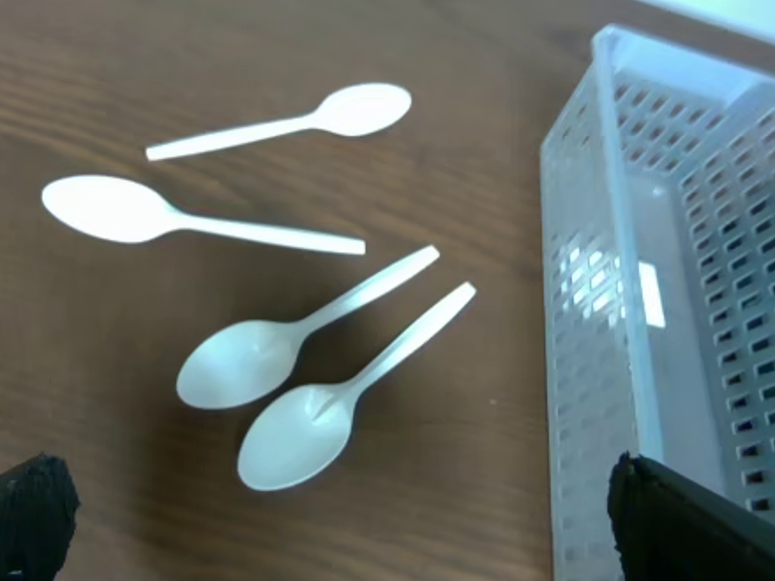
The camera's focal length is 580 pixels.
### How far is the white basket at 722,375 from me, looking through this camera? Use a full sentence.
From the lens, the white basket is about 32.5 centimeters away.

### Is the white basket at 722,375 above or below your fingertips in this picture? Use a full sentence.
In the picture, the white basket at 722,375 is above the fingertips.

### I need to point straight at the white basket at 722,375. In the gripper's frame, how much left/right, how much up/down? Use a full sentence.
It's 22.2 centimeters right and 11.7 centimeters down in the gripper's frame.

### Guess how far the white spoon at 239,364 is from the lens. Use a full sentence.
From where the picture was taken, the white spoon at 239,364 is about 27.0 centimeters away.

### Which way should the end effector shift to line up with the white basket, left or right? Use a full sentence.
To bring the tool in line with the white basket, nudge it right.

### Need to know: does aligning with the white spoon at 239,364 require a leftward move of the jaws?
yes

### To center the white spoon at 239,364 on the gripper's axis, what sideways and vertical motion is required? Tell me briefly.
Go 4.5 centimeters left and 8.0 centimeters down.

